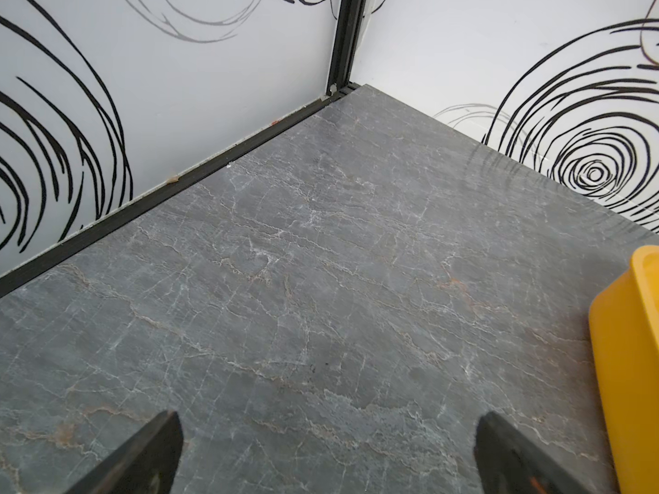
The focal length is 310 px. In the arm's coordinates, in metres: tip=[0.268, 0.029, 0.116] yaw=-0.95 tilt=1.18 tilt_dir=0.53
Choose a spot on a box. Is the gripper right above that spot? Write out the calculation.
Box: at (635, 350)
Going straight down, the gripper lands at: (286, 471)
Error right in the image ≈ 0.239 m
Error up in the image ≈ 0.066 m
Image right, in the arm's axes = (cos(yaw), sin(yaw)) = (cos(-0.95), sin(-0.95)) = (0.582, -0.813)
Image up, in the arm's axes = (-sin(yaw), cos(yaw)) = (0.813, 0.582)
Move = error right · image right + error up · image up = 0.239 · (0.582, -0.813) + 0.066 · (0.813, 0.582) = (0.193, -0.156) m
New position = tip + move = (0.268, 0.029) + (0.193, -0.156) = (0.461, -0.127) m
Length of the move = √(0.193² + (-0.156)²) = 0.248 m
Lined up (within 0.02 m)? 0.248 ≥ 0.02, so no
